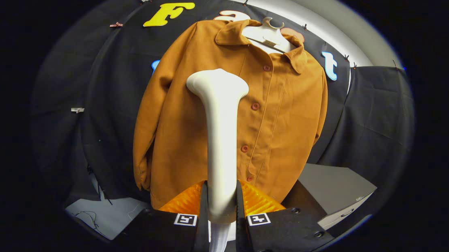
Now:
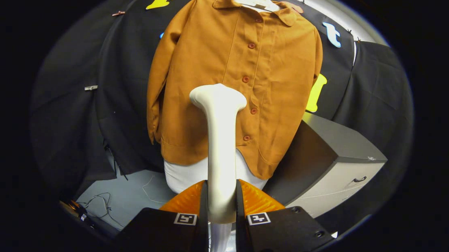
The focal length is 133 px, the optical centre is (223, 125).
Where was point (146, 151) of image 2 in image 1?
[130, 183]
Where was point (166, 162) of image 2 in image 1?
hidden
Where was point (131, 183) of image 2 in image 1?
[115, 208]
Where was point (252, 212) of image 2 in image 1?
on the gripper
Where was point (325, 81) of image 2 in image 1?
hidden
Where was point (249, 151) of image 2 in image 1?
hidden
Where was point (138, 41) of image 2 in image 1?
[130, 67]
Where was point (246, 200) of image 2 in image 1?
on the gripper
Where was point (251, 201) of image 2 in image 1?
on the gripper
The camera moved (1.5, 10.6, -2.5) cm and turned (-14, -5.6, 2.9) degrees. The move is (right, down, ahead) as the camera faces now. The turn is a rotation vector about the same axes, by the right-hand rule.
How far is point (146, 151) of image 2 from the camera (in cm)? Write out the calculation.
Match in image 1: (130, 183)
Lens distortion: too large to triangulate
Depth ≈ 94.0 cm
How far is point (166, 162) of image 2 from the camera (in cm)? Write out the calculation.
Match in image 1: hidden, so can't triangulate
Depth ≈ 38.3 cm
